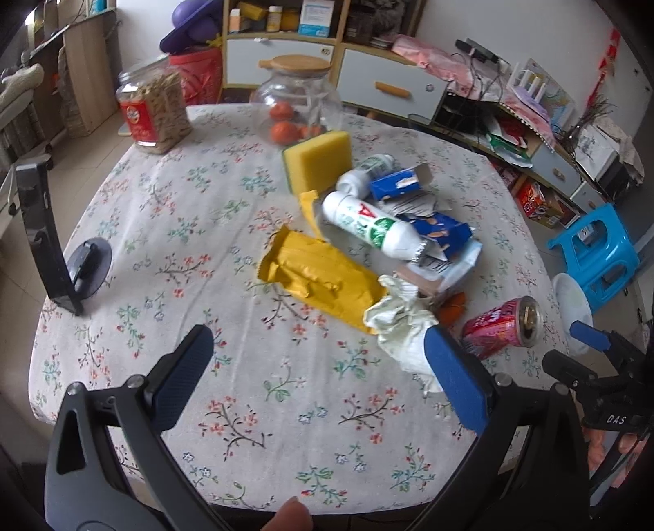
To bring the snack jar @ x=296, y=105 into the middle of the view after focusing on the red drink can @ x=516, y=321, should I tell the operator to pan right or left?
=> left
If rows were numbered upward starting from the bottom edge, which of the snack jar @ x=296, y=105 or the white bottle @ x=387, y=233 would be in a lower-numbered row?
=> the white bottle
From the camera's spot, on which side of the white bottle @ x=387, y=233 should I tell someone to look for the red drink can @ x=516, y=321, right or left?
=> right
